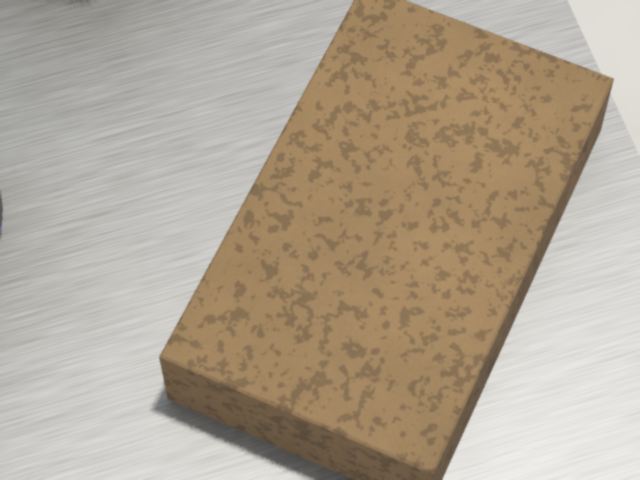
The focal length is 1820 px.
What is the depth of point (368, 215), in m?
0.61
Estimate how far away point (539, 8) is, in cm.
69.0
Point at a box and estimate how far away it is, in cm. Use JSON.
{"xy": [387, 243], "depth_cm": 60.3}
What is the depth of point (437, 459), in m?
0.57
